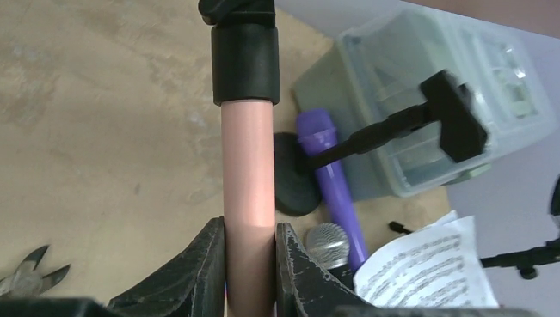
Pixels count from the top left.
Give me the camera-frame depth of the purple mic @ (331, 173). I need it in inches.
18 in

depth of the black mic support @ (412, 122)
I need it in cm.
35 cm

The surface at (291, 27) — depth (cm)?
59 cm

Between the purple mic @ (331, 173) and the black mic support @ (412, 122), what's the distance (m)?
0.13 m

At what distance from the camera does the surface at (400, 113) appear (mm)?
357 mm

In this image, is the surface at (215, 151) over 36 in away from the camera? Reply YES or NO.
NO

